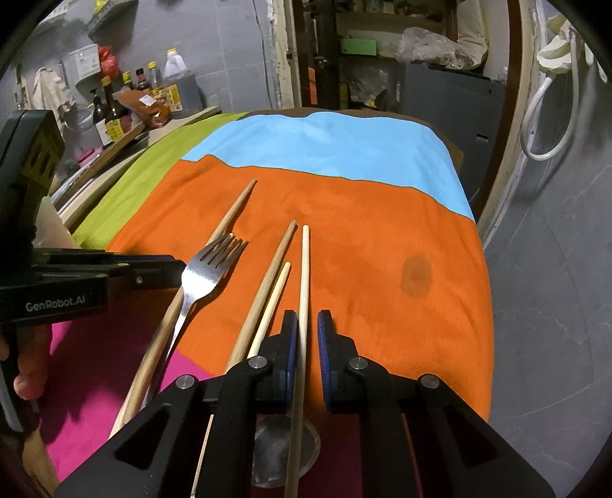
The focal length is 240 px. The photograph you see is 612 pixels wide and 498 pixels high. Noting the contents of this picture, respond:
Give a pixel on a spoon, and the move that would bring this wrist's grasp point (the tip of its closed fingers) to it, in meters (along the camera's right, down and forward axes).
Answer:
[268,456], offset (-0.017, 0.052, -0.054)

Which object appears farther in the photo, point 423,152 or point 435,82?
point 435,82

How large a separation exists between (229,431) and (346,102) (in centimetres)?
175.0

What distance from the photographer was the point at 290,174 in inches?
8.91

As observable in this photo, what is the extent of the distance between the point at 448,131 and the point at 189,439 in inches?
44.09

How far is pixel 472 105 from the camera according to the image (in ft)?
2.060

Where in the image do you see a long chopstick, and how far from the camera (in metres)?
(226, 222), 0.186 metres

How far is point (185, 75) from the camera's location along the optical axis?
478 millimetres

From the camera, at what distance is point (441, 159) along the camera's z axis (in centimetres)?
22.6

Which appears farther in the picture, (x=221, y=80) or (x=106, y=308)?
(x=221, y=80)

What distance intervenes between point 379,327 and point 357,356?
0.043 meters

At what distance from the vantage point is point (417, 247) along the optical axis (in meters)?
0.152

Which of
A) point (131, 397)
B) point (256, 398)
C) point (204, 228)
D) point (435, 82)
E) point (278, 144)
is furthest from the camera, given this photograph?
point (435, 82)

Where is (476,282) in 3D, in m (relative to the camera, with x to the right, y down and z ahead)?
(0.120, 0.018, 0.131)

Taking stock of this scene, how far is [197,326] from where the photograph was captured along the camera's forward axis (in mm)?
129

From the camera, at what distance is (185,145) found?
0.314 m

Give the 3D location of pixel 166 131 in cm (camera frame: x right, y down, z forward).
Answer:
(-37.0, -33.6, 49.3)

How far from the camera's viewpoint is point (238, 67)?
1.664ft

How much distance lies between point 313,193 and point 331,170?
3.9cm
